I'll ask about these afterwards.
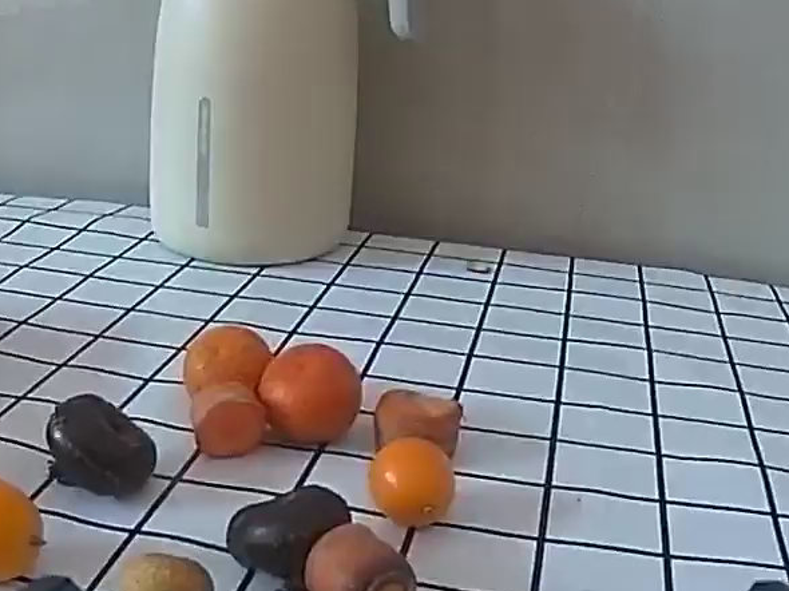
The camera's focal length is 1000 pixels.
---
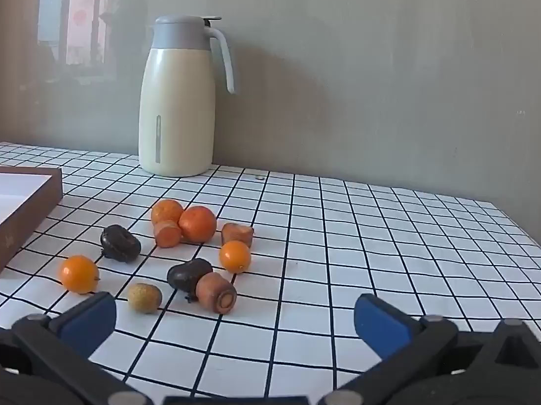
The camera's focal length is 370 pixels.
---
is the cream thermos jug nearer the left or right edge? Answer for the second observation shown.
left
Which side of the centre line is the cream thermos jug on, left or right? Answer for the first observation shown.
left
